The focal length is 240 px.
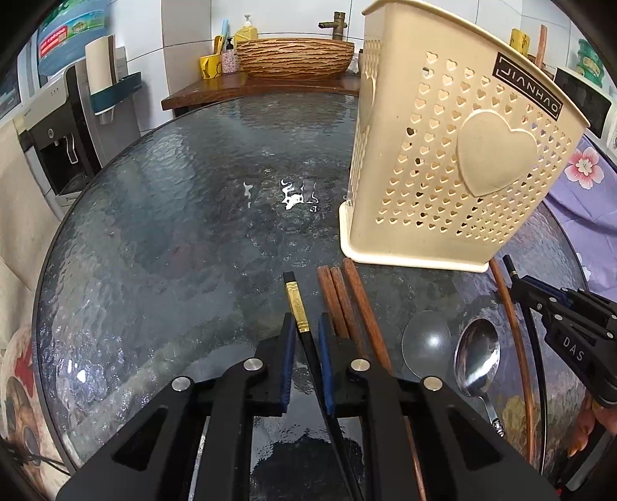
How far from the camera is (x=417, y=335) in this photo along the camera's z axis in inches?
5.00

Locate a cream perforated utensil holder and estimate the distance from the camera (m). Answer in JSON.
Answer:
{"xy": [444, 154], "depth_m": 0.090}

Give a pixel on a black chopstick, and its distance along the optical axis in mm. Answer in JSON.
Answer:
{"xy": [295, 293], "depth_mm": 144}

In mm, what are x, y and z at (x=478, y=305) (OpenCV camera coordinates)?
(130, 35, 143)

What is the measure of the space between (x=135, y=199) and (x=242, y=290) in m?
0.174

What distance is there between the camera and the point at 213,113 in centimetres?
35.7

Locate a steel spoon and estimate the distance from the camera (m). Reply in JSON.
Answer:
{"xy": [478, 358], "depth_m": 0.100}

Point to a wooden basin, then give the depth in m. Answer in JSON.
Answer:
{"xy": [295, 58], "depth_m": 0.466}

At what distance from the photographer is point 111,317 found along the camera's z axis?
0.397ft

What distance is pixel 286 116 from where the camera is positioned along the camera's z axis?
1.101ft

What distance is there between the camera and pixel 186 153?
256mm

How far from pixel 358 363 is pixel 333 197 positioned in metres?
0.156

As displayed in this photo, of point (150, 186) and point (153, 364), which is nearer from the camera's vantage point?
point (153, 364)

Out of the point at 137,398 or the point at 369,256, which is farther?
the point at 369,256

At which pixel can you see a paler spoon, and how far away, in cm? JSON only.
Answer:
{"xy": [426, 343], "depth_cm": 12.3}

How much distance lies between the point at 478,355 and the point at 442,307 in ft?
0.155

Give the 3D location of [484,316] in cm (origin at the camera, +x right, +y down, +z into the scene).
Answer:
(13.2, 4.3, 13.8)

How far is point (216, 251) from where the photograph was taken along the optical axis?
16.2 cm

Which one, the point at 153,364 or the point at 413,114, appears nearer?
the point at 413,114

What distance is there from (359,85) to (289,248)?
0.678 m

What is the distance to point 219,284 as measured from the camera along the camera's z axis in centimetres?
14.5

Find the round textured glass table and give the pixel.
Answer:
(193,231)

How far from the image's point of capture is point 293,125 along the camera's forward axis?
1.024 ft
